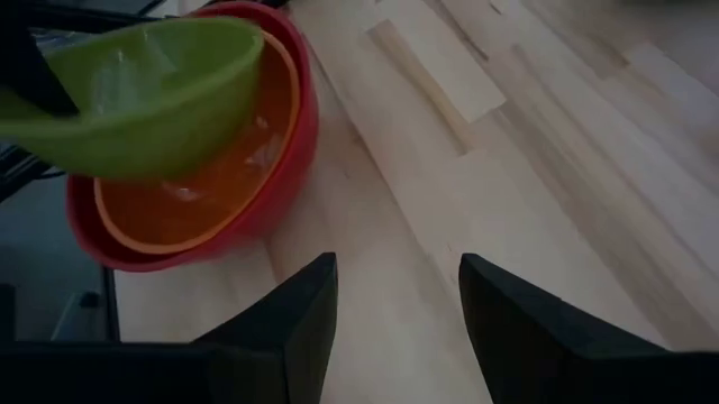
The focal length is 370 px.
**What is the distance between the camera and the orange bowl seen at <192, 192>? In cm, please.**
roughly 35.8 cm

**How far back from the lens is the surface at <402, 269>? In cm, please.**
roughly 31.7 cm

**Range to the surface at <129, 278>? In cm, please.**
roughly 42.7 cm

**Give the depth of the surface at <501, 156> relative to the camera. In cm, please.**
roughly 32.1 cm

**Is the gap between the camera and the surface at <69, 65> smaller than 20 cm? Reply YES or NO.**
NO

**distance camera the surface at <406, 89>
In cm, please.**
roughly 38.0 cm

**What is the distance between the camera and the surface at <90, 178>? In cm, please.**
roughly 34.4 cm

